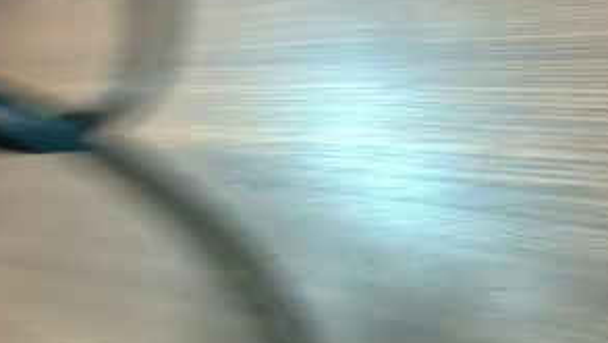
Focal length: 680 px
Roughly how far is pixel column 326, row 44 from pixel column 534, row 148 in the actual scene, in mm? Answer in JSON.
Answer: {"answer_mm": 129}
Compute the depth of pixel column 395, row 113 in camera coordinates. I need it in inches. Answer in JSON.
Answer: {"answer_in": 12.3}
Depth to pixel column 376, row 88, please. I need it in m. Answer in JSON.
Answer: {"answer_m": 0.323}
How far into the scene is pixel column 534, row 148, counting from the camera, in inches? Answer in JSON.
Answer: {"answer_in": 10.5}
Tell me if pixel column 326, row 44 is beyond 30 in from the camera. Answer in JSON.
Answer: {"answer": false}
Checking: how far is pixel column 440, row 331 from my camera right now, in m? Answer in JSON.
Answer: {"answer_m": 0.271}
